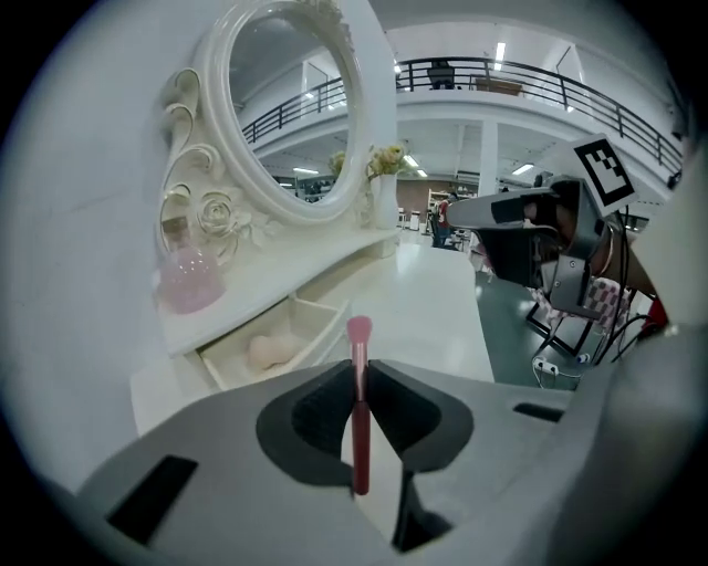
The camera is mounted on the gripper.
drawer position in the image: (227,355)
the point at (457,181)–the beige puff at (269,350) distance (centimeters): 562
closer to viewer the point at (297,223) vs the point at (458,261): point at (297,223)
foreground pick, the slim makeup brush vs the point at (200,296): slim makeup brush
